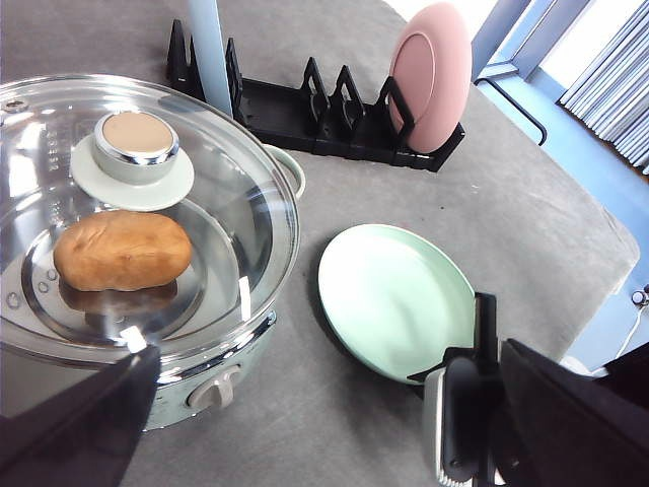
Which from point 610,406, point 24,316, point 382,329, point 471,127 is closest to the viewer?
point 610,406

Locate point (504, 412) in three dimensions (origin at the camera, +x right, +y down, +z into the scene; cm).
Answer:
(3.8, 3.8, 10.5)

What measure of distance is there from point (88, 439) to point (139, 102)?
35.2 centimetres

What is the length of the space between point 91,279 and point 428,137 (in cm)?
48.8

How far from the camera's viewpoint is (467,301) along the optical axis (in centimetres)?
57.7

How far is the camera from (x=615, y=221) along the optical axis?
0.876m

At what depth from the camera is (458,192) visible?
2.404 ft

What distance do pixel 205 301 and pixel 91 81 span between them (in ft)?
0.652

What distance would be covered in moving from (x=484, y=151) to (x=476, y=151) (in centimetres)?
2.1

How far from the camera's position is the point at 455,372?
11.62 inches

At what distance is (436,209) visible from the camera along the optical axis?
682 mm

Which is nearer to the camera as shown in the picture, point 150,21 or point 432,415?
point 432,415

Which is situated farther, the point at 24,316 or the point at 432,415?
the point at 24,316

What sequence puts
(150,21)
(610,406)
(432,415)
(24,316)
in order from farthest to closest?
1. (150,21)
2. (24,316)
3. (432,415)
4. (610,406)

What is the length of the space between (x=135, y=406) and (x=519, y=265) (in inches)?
26.00

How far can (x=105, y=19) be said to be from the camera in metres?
0.646

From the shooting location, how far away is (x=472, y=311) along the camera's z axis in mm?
572

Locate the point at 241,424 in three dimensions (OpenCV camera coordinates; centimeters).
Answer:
(-8.1, 15.3, 38.9)

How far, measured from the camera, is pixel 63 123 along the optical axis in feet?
1.135

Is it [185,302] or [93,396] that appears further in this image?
[185,302]

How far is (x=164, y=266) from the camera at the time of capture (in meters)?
0.355

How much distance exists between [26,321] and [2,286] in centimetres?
3.2

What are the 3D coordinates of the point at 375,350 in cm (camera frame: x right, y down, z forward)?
(4.0, 11.3, 48.5)
